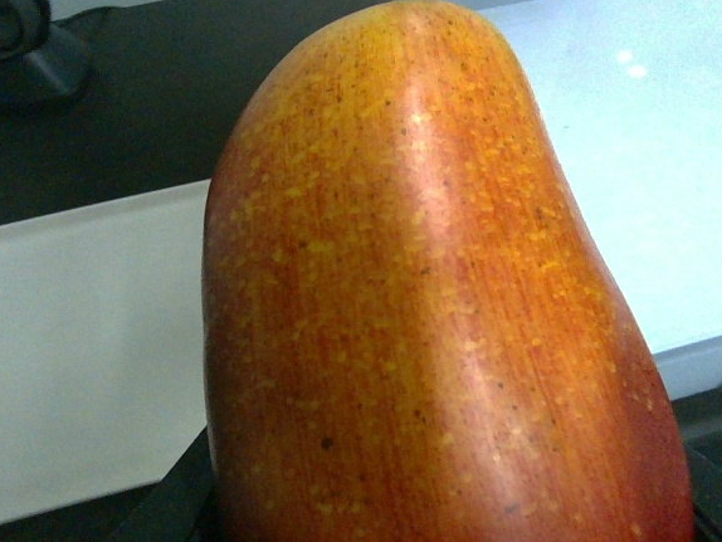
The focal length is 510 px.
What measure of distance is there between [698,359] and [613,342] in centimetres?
20.9

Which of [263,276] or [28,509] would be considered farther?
[28,509]

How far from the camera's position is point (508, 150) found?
67 mm

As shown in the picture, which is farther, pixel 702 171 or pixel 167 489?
pixel 702 171

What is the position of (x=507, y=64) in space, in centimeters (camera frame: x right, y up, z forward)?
(2.2, 3.1, 7.5)

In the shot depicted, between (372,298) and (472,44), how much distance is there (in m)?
0.041

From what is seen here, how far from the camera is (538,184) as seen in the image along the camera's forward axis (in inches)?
2.64

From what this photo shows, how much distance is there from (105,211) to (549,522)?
419 mm

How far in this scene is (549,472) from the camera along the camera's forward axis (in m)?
0.055

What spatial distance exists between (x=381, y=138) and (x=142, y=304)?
1.083ft

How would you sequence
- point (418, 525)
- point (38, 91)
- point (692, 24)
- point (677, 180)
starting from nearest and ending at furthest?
point (418, 525), point (677, 180), point (692, 24), point (38, 91)

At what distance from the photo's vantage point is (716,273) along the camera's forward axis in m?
0.234

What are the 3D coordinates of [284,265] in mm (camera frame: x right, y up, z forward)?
(-9, 1, 62)

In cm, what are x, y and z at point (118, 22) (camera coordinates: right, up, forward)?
(-27.2, 28.1, 57.2)

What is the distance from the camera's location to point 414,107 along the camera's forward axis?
6.5 cm

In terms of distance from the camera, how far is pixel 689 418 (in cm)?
27.6

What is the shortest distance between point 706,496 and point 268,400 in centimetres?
6.0

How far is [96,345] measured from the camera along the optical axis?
1.105ft

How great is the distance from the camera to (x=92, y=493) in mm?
281

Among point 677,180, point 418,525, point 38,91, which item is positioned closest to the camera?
point 418,525

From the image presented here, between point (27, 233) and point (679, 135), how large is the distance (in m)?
0.459

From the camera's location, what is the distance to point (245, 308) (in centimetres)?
6.5

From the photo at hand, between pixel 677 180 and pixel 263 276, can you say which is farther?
pixel 677 180
